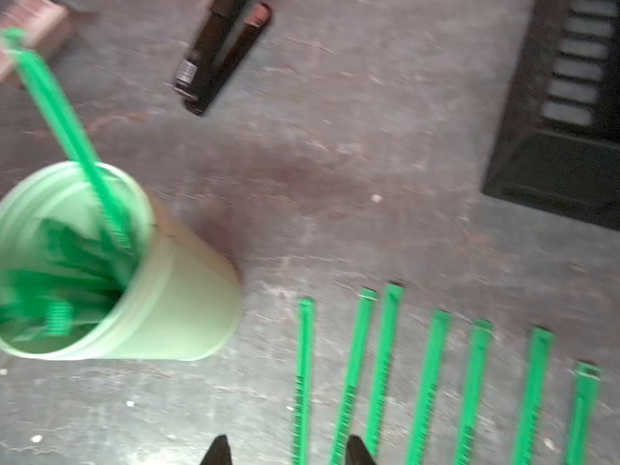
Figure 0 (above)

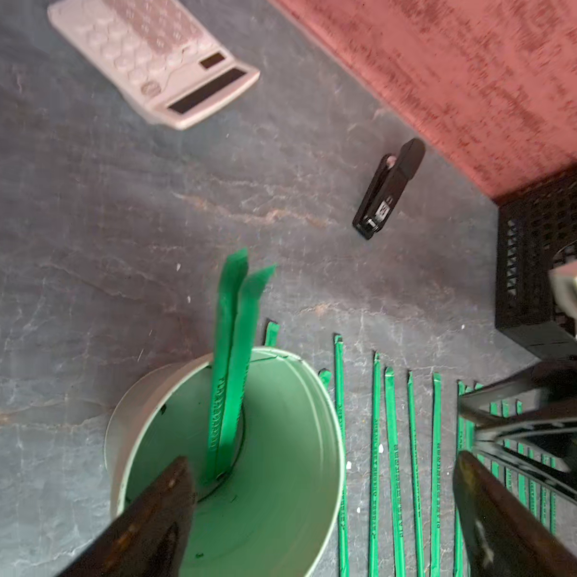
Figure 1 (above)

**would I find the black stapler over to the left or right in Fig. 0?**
Left

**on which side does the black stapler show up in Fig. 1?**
Right

